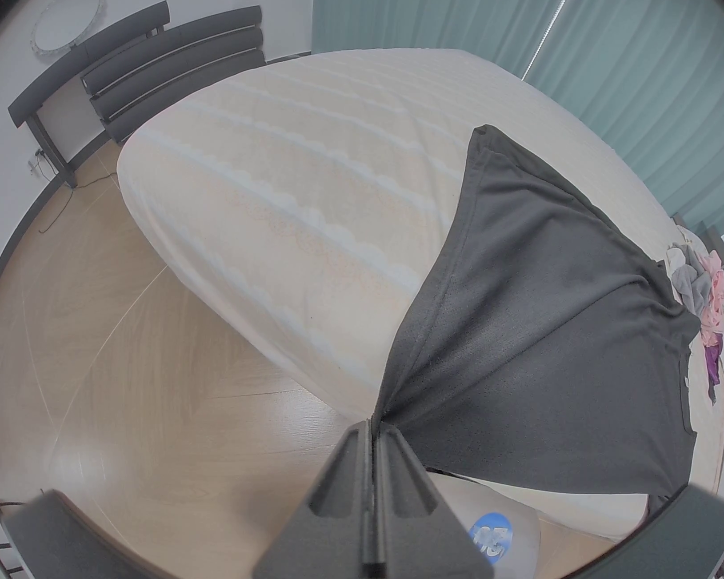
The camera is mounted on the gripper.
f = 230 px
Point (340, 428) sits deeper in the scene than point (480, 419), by 34.2 centimeters.
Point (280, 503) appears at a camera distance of 38.7 centimeters.
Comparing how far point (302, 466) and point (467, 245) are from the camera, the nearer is point (467, 245).
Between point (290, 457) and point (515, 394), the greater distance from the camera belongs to point (290, 457).
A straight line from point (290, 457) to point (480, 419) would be 48.6 centimeters long.
